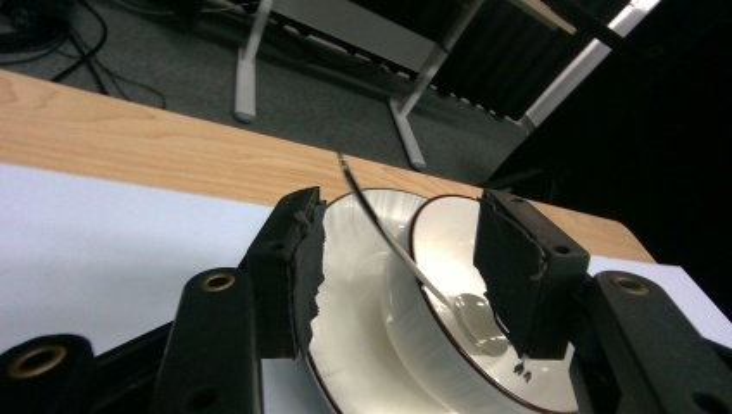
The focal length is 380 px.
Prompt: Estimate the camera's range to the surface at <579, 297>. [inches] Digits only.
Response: 2.9

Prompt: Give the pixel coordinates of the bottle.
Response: not in frame

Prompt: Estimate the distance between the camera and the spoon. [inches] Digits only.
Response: 6.3

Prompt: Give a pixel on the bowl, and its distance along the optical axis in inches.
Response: <458, 285>, 8.3 in

